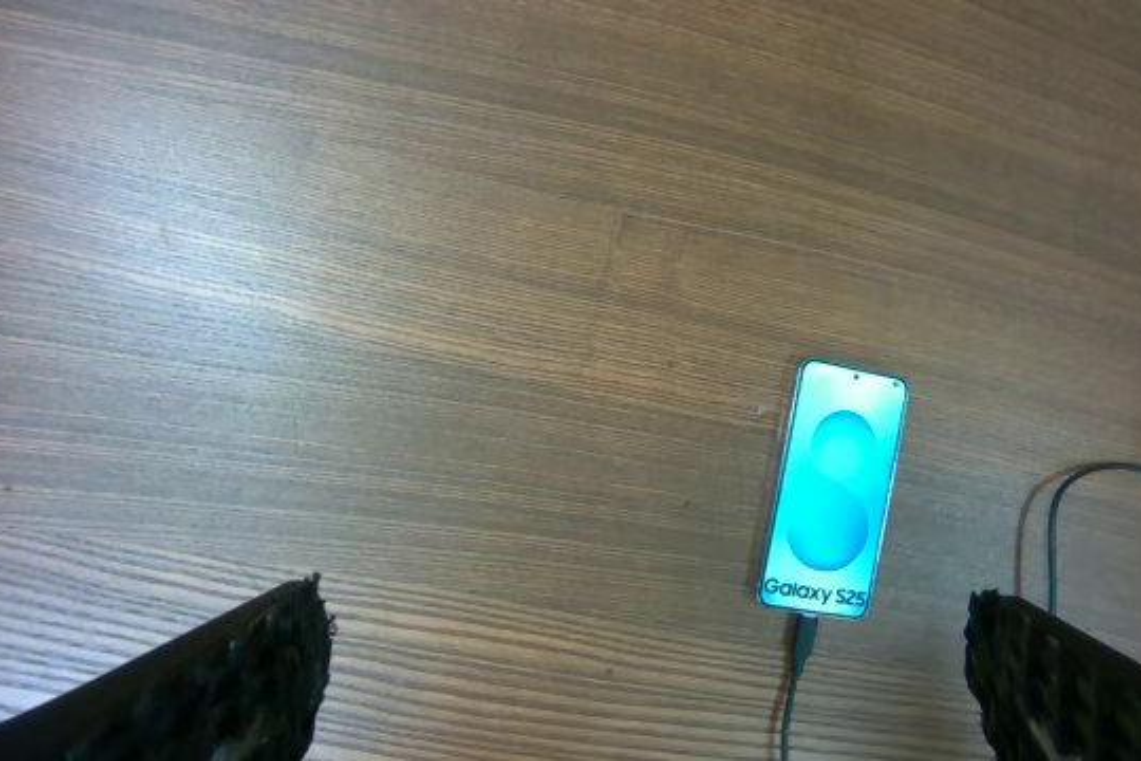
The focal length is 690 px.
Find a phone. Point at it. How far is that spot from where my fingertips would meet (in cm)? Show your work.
Where the fingertips would meet: pixel (655, 625), depth ≈ 9.5 cm
Phone: pixel (846, 415), depth ≈ 40.2 cm
Ahead = object depth - fingertip depth = 40.2 - 9.5 = 30.7 cm
Right of the fingertips ≈ 10.8 cm
Down from the fingertips ≈ -1.5 cm
Total distance = √(ahead² + right² + down²) = √(30.7² + 10.8² + (-1.5)²) = 32.6 cm
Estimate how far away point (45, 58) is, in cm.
32.8
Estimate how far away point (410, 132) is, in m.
0.36
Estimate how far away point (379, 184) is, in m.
0.36
